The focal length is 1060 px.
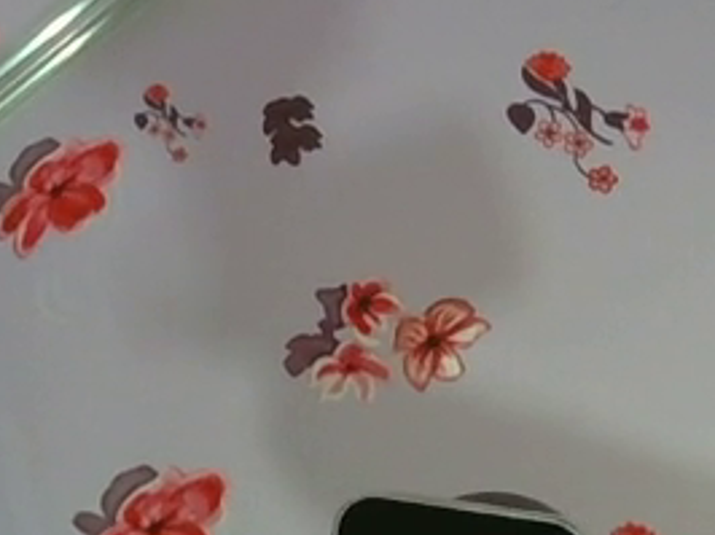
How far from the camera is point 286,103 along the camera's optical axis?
81.7cm

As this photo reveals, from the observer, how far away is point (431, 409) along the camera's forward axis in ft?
2.429

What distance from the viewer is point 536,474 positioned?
2.354ft

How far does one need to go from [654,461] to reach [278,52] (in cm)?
41.2

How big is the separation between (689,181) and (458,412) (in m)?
0.228

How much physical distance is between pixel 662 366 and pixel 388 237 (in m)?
0.211

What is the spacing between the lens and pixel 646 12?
786mm

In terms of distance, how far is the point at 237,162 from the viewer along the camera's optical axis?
2.665 feet

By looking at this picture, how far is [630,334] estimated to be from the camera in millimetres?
730

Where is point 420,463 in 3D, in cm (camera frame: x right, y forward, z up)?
(4.3, 73.1, -13.6)

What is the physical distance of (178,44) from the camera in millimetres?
844

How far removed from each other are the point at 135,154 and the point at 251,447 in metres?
0.251

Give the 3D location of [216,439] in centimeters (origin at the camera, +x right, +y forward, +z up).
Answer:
(-10.3, 76.2, -12.5)

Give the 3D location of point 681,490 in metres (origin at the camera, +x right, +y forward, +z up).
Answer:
(0.212, 0.699, -0.147)

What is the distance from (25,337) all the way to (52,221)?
0.308ft

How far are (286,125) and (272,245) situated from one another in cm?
9.6

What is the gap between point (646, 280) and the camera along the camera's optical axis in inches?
29.04

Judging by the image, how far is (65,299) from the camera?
2.654 feet
